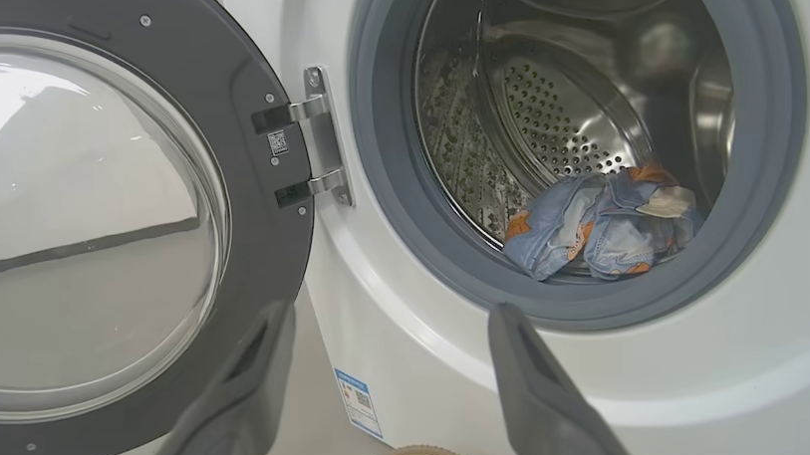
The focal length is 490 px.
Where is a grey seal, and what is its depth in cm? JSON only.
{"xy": [772, 128], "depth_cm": 25.1}
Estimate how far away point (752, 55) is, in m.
0.241
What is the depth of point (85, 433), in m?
0.452
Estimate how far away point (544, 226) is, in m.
0.482
